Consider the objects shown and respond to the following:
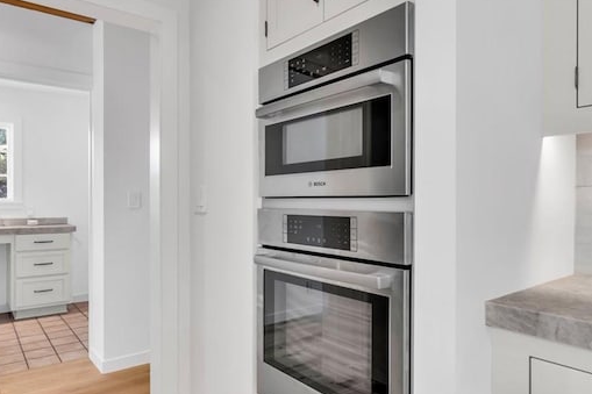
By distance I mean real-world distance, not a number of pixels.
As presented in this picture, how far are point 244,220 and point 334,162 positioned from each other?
55 centimetres

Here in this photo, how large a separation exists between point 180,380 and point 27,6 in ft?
7.83

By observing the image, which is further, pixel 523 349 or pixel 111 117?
pixel 111 117

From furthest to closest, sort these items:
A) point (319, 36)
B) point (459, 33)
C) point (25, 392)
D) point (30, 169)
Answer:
point (30, 169) > point (25, 392) > point (319, 36) > point (459, 33)

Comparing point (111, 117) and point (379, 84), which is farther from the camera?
point (111, 117)

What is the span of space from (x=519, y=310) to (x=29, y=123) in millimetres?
5398

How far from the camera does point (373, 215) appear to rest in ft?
3.85

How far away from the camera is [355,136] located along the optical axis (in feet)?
4.08

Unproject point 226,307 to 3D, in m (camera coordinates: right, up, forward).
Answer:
(-0.30, -0.47, 1.84)

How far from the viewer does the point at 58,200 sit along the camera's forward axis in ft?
16.7

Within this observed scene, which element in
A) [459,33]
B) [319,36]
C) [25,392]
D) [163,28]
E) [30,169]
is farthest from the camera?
[30,169]

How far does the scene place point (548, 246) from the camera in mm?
1365

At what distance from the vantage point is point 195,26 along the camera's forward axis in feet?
6.85

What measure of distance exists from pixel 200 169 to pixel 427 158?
1258 millimetres

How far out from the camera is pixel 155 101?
209cm

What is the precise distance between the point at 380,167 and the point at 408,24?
36 centimetres

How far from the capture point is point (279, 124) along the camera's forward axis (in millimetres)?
1551

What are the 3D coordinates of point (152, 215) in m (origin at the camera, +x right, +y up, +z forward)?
(-0.70, -0.09, 2.12)

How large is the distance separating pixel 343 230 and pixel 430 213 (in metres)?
0.31

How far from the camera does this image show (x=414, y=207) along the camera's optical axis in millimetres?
1076

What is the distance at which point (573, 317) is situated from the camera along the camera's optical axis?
0.96 meters

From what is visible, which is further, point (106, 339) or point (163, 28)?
point (106, 339)

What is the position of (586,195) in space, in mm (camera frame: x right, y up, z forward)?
(978, 3, 1500)
